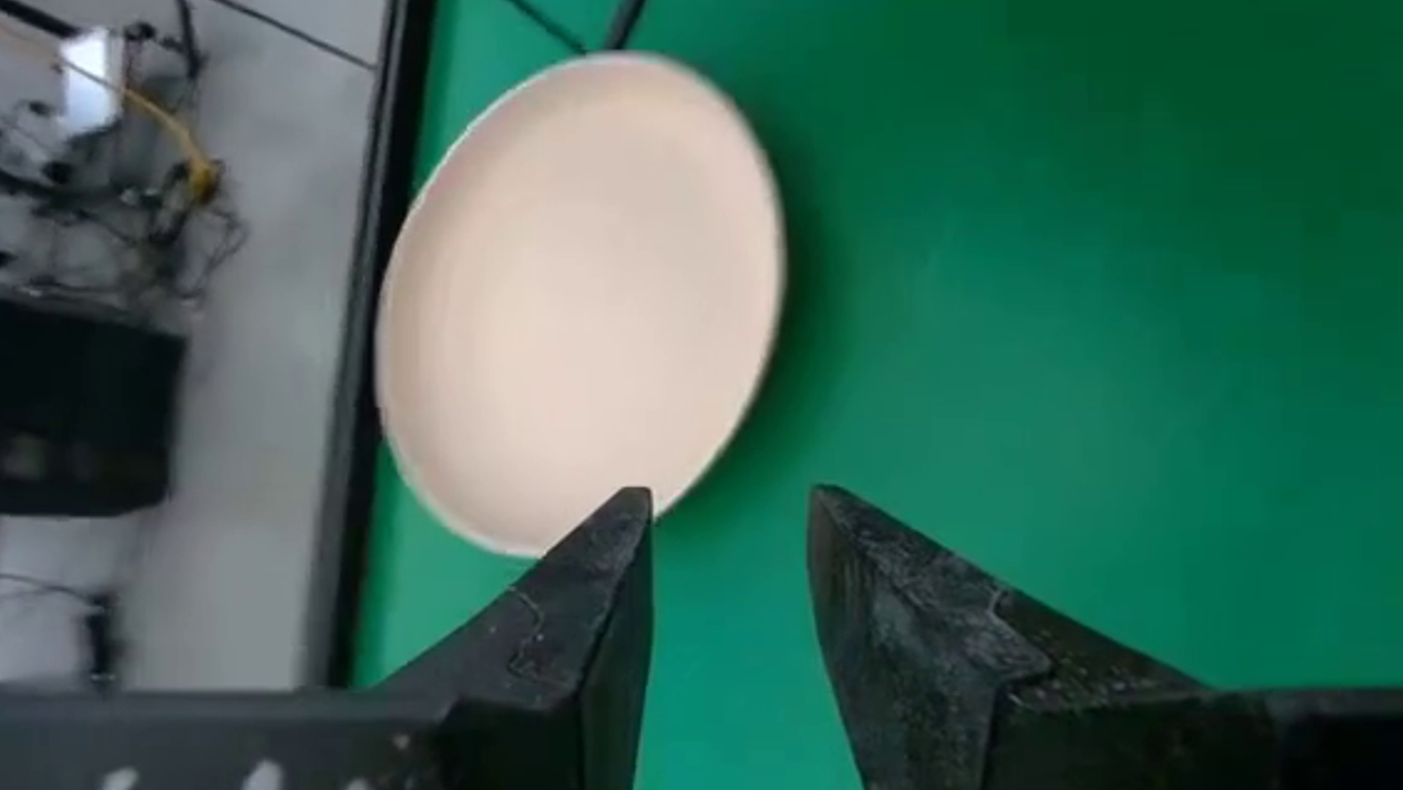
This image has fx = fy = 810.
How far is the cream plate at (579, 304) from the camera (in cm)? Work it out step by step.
Actual size ≈ 19.9 cm
Edges: (479, 545), (684, 66)
Apparent size = √((684 - 479)² + (545 - 66)²) = 521 px
Depth = focal length · actual size / apparent size = 810 · 19.9 / 521 = 30.9 cm
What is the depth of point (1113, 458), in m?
0.227
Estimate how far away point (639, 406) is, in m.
0.311
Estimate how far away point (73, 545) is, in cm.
228.3
